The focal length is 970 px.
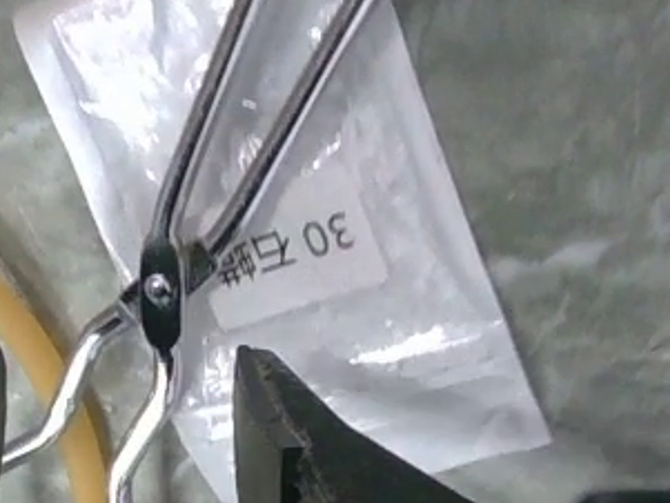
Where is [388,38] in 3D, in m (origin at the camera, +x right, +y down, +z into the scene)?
(0.007, -0.031, 0.146)

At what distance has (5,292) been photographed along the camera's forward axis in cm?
16.8

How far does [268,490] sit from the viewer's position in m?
0.11

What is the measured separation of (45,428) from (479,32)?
10.3cm

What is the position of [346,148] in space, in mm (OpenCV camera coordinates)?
(1, -16, 151)

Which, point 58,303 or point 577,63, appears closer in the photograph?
point 577,63

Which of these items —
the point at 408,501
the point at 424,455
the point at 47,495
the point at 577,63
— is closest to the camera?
the point at 408,501

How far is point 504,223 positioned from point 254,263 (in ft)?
0.13

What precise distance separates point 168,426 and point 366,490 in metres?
0.09

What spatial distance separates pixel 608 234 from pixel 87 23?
0.09 meters

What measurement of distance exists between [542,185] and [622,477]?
1.87 inches

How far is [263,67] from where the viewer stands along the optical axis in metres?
0.15

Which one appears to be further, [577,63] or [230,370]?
[230,370]

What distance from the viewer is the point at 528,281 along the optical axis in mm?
153

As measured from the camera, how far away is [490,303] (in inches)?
6.05

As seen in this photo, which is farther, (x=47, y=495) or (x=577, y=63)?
(x=47, y=495)

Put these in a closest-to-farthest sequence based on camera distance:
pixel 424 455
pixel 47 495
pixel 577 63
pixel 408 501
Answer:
pixel 408 501, pixel 577 63, pixel 424 455, pixel 47 495

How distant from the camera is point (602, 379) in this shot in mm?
155

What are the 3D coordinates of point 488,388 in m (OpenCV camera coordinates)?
(0.023, 0.021, 0.158)

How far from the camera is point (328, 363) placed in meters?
0.16

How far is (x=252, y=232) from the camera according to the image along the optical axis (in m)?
0.16

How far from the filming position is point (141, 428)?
174 millimetres
